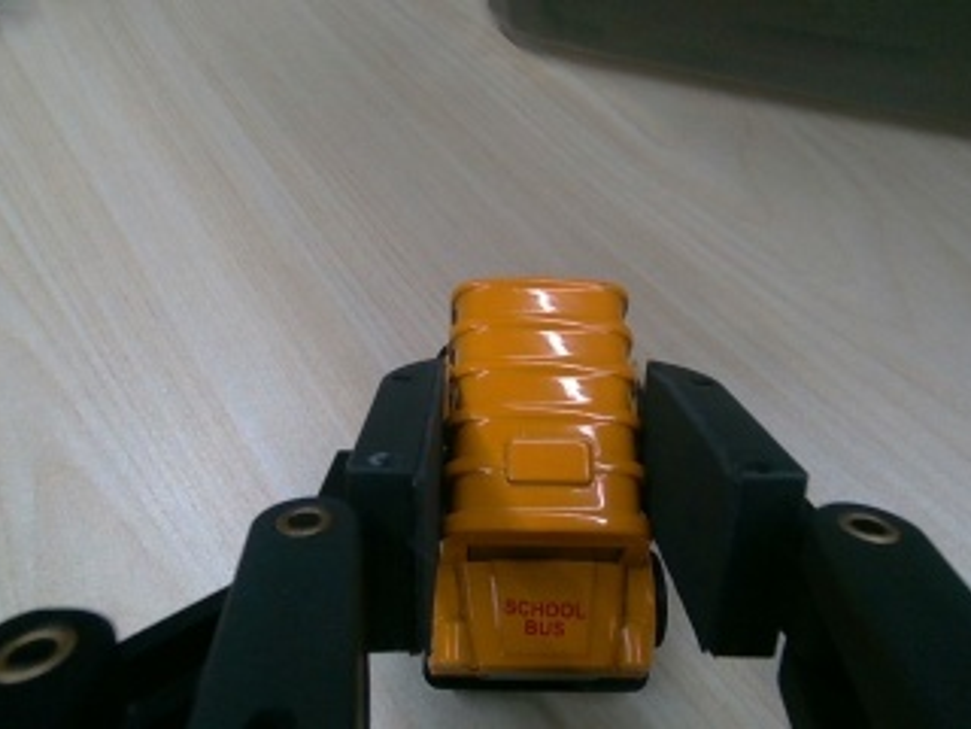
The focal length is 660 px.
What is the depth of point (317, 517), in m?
0.070
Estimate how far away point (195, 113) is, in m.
0.184
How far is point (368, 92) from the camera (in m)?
0.184
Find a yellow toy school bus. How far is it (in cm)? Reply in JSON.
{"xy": [544, 578], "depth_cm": 8.6}
